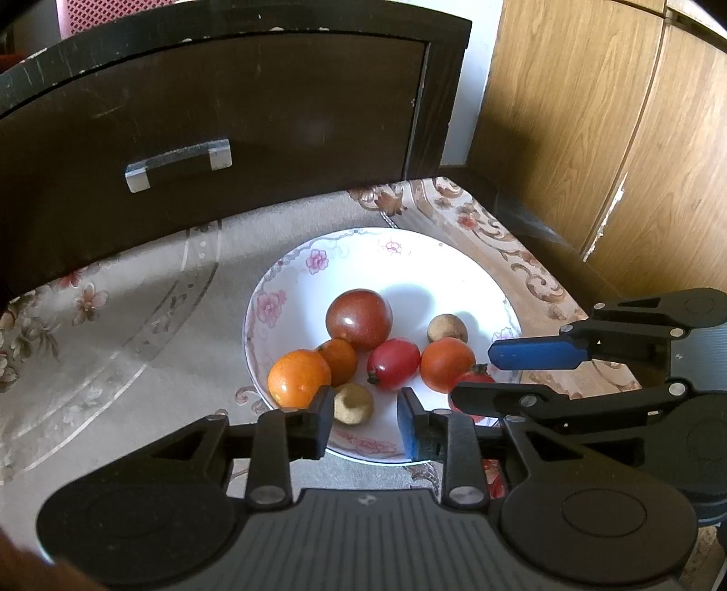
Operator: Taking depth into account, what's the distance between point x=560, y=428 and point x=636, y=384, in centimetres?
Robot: approx 21.1 centimeters
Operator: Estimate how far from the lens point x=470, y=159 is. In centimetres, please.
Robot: Roughly 86.8 centimeters.
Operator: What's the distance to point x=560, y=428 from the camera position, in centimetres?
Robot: About 10.8 centimeters.
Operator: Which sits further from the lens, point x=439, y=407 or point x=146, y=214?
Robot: point x=146, y=214
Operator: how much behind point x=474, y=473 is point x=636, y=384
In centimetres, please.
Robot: Around 16.2 centimeters deeper.
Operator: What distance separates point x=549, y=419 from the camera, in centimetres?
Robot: Point x=549, y=419 sits about 11.0 centimeters away.
